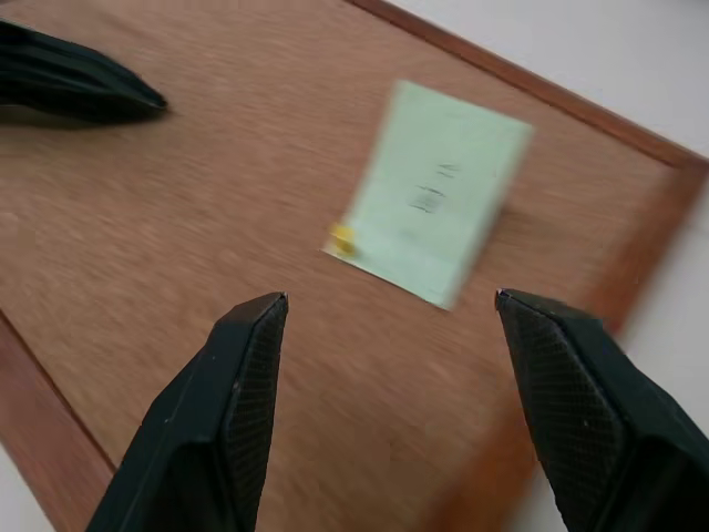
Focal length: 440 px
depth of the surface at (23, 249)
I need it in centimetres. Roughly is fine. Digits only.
17

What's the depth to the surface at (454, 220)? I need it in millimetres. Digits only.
171

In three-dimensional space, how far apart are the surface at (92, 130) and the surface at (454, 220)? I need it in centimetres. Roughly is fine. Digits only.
18

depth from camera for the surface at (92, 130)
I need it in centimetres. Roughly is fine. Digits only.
21

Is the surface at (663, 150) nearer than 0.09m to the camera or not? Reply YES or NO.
NO

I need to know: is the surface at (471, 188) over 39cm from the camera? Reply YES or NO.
NO

